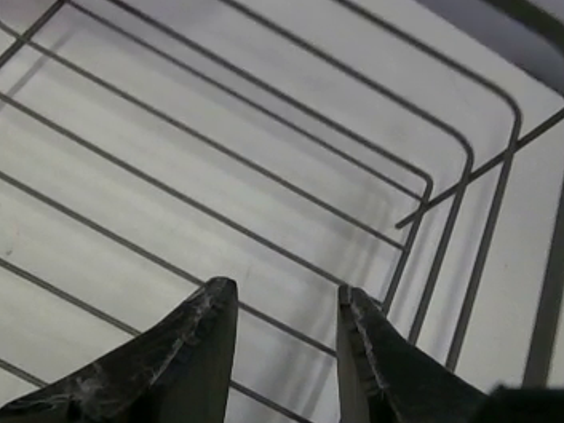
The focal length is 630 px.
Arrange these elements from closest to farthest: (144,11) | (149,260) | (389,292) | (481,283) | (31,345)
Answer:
(31,345) → (149,260) → (389,292) → (481,283) → (144,11)

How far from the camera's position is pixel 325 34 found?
35.7cm

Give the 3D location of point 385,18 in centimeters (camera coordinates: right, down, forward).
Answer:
(6.3, -11.7, 38.1)

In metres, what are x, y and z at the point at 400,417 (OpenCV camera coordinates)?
(0.013, 0.023, 0.069)

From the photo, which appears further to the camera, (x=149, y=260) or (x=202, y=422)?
(x=149, y=260)

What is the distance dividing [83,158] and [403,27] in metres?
0.212

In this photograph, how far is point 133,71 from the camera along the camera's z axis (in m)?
0.305

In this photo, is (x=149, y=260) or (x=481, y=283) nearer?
(x=149, y=260)

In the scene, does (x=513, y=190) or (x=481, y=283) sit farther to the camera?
(x=513, y=190)

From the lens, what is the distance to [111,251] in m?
0.257

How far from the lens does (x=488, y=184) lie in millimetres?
339

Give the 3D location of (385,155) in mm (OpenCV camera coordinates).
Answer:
(53, -29, 322)

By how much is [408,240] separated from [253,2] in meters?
0.160

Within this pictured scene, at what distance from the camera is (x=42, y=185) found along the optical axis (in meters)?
0.263

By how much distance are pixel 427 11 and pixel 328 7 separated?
70 millimetres

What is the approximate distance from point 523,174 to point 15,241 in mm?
263

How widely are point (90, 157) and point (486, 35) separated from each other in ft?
0.898

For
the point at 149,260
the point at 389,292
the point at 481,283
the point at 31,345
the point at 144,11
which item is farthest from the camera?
the point at 144,11

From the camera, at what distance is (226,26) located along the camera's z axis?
33.8cm

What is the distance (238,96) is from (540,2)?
0.763ft

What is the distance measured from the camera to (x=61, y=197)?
263 millimetres

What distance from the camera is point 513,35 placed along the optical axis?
41.6 cm

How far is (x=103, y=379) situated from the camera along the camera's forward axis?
0.088 m
